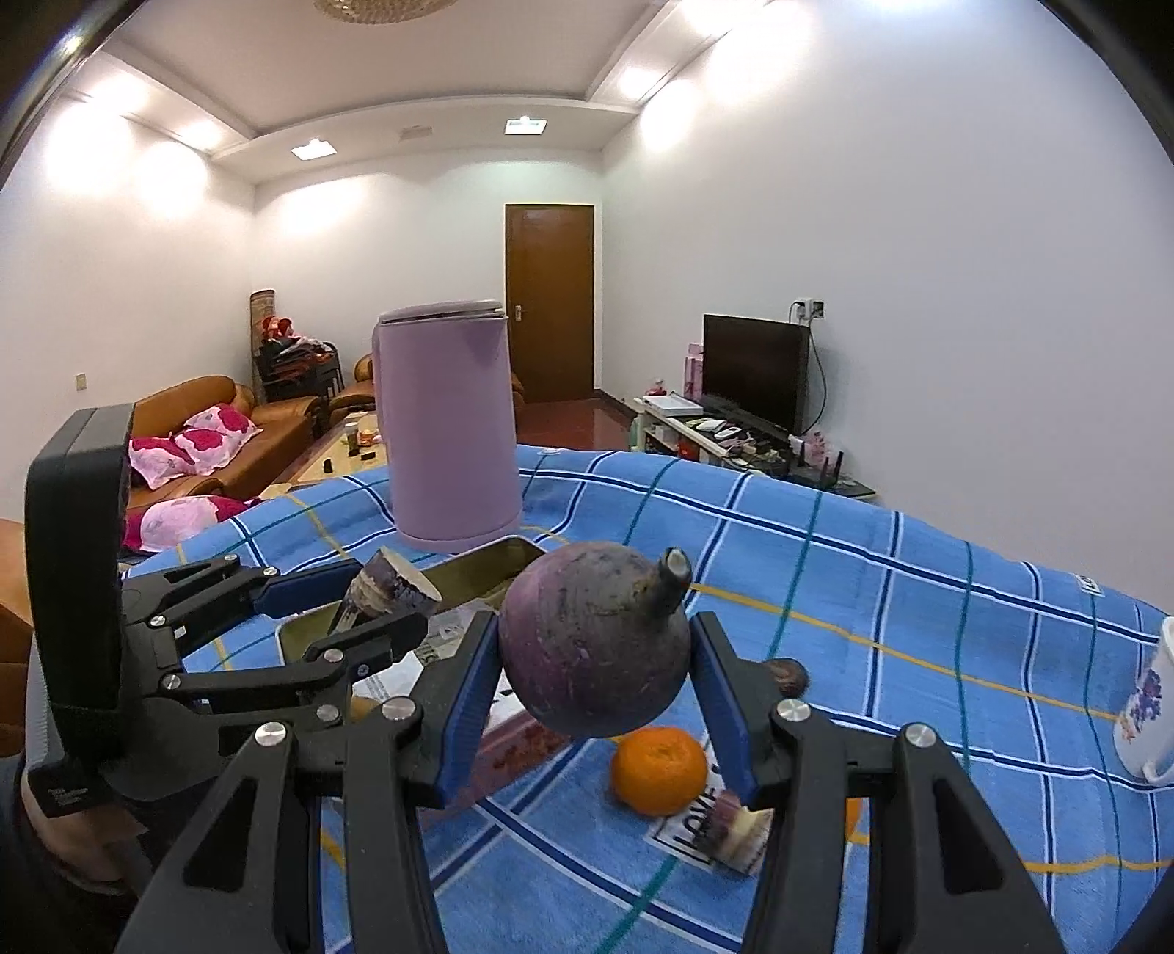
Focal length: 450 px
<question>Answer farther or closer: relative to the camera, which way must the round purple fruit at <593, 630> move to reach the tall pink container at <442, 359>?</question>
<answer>Farther</answer>
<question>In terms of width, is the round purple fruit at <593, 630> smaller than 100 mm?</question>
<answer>Yes</answer>
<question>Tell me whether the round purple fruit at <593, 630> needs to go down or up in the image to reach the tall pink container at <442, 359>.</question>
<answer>Up</answer>
